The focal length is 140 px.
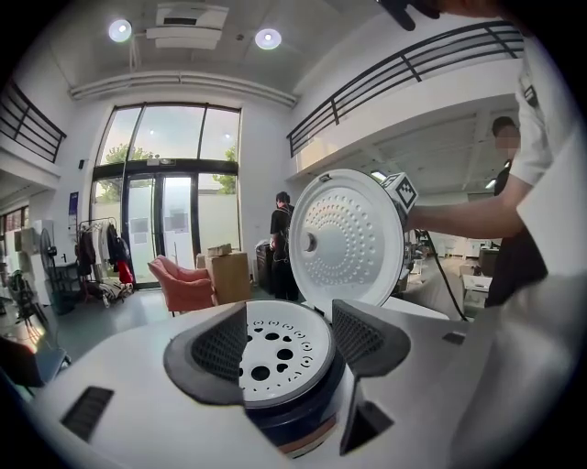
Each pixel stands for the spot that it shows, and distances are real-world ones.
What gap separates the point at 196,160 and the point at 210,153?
398 millimetres

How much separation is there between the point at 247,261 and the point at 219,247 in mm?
489

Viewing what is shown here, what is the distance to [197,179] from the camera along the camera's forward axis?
2634 millimetres

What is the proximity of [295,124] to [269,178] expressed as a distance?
1.901 m

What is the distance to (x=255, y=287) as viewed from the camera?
277.6 cm

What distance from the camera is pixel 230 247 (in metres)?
1.865

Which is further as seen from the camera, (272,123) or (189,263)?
(272,123)

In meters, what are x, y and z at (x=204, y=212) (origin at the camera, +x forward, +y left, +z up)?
(2.780, 1.936, 0.502)

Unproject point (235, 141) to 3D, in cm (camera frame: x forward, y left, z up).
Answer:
(303.0, 143.2, 242.9)

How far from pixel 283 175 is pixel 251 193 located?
3.375ft

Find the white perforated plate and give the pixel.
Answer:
(280,353)

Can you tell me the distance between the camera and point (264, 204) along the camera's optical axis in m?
3.266

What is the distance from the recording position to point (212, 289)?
1503mm

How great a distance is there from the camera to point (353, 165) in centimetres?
315.1

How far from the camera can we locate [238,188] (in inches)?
120.03

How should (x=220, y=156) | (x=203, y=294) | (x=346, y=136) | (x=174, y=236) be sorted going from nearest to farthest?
(x=203, y=294) → (x=346, y=136) → (x=174, y=236) → (x=220, y=156)

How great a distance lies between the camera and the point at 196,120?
8.129 ft

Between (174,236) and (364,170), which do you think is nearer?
(174,236)
